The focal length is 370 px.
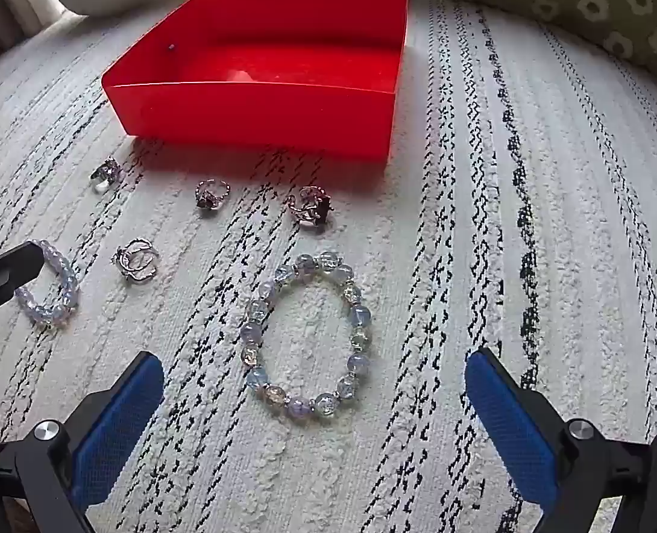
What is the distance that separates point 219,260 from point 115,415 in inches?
4.82

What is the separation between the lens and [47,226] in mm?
210

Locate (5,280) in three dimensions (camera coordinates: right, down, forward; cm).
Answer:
(-13.0, 0.8, 10.7)

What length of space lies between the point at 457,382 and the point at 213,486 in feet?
0.385

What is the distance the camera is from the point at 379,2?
266mm

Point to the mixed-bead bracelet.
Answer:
[308,336]

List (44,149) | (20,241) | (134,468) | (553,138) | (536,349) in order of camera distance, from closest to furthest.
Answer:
(134,468) → (536,349) → (20,241) → (553,138) → (44,149)

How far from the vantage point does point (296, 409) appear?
148 mm

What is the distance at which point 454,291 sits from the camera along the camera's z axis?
0.586ft

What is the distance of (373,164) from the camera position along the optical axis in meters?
0.222

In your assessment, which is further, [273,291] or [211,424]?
[273,291]

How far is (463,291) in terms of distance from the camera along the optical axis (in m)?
0.178

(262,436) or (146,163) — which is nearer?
(262,436)

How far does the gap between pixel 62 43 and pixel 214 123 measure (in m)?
0.483

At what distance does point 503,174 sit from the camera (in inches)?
8.51

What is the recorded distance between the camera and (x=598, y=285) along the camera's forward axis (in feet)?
0.571

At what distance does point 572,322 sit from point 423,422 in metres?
0.098

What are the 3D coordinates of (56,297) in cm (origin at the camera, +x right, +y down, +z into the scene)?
(-16.6, 2.2, 18.2)
